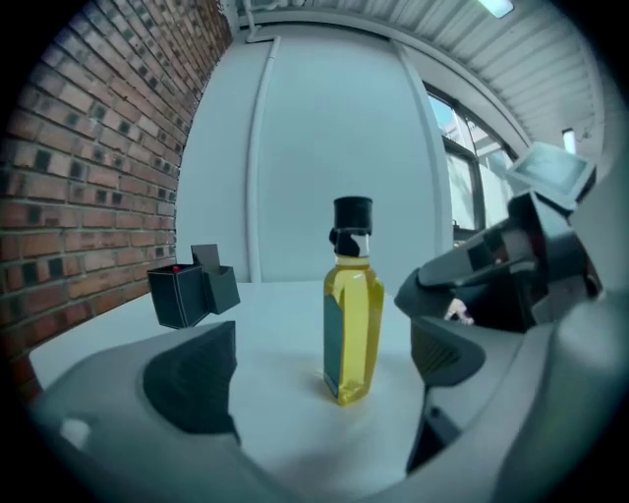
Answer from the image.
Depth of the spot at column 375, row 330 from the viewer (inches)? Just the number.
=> 4.3
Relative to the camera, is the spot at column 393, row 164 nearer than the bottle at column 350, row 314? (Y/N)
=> N
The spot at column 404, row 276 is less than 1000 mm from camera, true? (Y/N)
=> Y
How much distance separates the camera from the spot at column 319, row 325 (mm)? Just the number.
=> 274
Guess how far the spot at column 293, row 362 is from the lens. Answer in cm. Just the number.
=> 17.7
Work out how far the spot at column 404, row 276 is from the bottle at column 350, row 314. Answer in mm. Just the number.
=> 642
